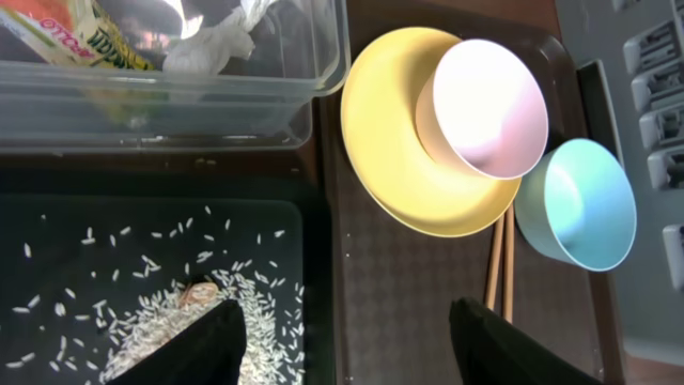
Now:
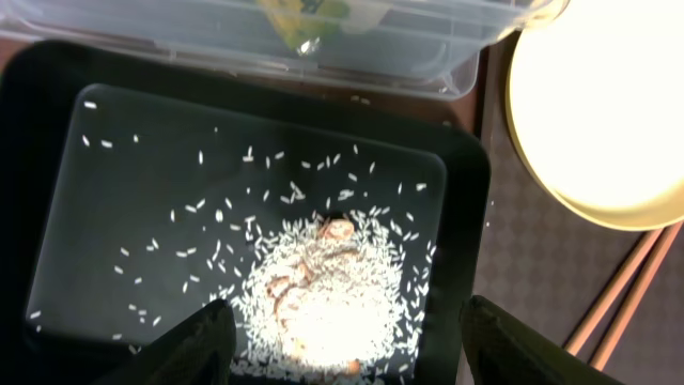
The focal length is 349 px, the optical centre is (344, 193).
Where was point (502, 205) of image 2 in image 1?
[358, 235]
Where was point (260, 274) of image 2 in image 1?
[119, 360]
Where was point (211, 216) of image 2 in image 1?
[49, 312]
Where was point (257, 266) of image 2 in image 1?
[115, 353]
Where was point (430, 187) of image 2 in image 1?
[288, 232]
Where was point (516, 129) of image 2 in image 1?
[356, 166]
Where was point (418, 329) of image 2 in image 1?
[300, 370]
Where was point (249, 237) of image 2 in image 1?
[101, 324]
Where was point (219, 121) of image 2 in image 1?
[47, 207]
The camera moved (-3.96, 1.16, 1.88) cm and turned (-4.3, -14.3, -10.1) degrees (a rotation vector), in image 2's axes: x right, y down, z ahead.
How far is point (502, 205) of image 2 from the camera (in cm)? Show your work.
Match in image 1: (358, 235)
Lens distortion: small
Corrected for the turn = (358, 235) rotated by (4.3, 14.3, 10.1) degrees = (442, 219)
Shift in x = 442 - 502 = -60 px
Pixels from centre = 442 - 344 = 98 px
Depth = (focal length * move right - pixels from centre * move ahead) / shift = (349 * (-3.96) - 98 * 1.88) / (-60) = (-1382.04 - 184.24) / (-60) = -1566.28 / (-60) = 26.1 cm
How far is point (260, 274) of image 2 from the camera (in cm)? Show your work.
Match in image 1: (119, 360)
Lens distortion: small
Corrected for the turn = (119, 360) rotated by (4.3, 14.3, 10.1) degrees = (212, 283)
Shift in x = 212 - 260 = -48 px
Pixels from centre = 212 - 344 = -132 px
Depth = (focal length * move right - pixels from centre * move ahead) / shift = (349 * (-3.96) - (-132) * 1.88) / (-48) = (-1382.04 - (-248.16)) / (-48) = -1133.88 / (-48) = 23.6 cm
